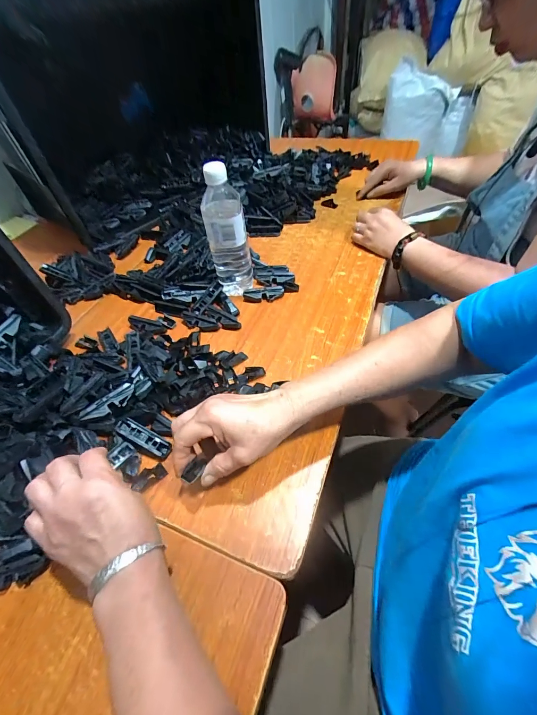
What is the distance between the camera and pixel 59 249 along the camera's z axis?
0.901 meters

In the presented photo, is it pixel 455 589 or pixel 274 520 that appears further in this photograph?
pixel 274 520

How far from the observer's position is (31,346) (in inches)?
19.14

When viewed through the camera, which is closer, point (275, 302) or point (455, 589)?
point (455, 589)

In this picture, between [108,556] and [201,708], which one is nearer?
[201,708]

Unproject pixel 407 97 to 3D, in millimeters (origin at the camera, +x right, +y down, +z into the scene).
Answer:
(874, -1643, 1967)

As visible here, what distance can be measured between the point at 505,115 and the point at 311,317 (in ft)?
7.397

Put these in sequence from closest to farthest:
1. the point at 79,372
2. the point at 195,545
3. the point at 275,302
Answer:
the point at 195,545 → the point at 79,372 → the point at 275,302

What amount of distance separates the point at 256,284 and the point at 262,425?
1.210 feet

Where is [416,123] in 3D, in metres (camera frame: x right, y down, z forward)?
(0.994, -1.573, 2.093)

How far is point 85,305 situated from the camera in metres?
0.621

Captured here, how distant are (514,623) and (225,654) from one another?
234mm

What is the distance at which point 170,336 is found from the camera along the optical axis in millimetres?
531

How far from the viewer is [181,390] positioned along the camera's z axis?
1.439 feet

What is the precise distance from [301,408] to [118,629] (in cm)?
22.0

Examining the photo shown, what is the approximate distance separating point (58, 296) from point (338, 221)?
0.629 metres

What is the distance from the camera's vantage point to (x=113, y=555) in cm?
25.6

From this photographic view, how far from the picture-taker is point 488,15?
447mm

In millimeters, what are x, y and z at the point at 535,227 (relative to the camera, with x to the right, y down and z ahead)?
(397, -194, 463)

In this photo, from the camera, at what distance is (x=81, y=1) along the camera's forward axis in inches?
28.55

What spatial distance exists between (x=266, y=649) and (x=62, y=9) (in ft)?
4.203

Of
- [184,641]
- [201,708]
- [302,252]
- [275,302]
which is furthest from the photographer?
[302,252]

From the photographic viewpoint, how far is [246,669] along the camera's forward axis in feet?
0.874
